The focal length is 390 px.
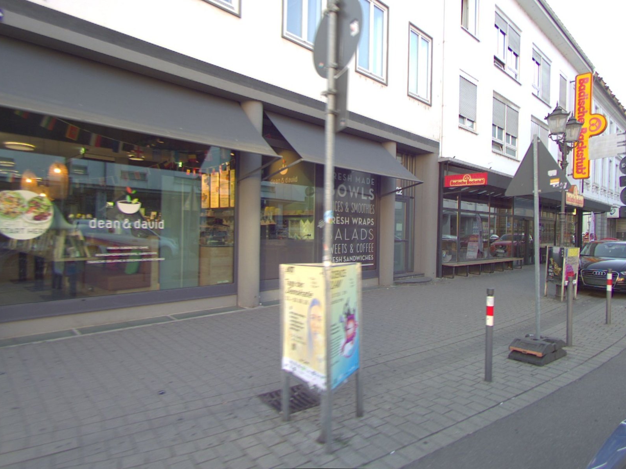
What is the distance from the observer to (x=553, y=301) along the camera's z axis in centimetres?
883

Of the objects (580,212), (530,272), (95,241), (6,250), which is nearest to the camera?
(6,250)

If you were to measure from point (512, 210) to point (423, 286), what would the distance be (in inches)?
344

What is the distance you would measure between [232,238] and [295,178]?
3171 millimetres

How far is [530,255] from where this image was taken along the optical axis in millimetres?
17896

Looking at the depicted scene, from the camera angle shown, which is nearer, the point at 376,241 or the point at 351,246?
the point at 351,246

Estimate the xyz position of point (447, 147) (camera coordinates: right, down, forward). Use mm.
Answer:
(4323, -2688, 12381)

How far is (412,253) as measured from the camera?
40.2 feet

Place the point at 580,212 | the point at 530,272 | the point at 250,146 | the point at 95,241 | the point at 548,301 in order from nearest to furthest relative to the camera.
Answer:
the point at 250,146, the point at 548,301, the point at 530,272, the point at 95,241, the point at 580,212

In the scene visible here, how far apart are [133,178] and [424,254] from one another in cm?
1841

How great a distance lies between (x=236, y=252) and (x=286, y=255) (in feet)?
4.13

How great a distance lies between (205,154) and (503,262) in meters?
13.1

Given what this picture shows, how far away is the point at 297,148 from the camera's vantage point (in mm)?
7097

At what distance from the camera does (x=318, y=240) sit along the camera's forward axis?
9.13 metres

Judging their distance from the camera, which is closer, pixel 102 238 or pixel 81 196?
pixel 102 238

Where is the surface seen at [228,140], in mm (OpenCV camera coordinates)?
(-1311, -1403, 6044)

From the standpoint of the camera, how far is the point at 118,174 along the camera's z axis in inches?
893

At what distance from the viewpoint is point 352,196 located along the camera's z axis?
9892 mm

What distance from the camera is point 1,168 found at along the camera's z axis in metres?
19.1

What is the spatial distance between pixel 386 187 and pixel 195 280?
20.5 ft

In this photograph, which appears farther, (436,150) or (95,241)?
(95,241)

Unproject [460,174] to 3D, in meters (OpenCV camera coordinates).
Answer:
(4.46, -1.75, 11.57)

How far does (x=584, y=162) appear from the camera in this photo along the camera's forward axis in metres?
21.3
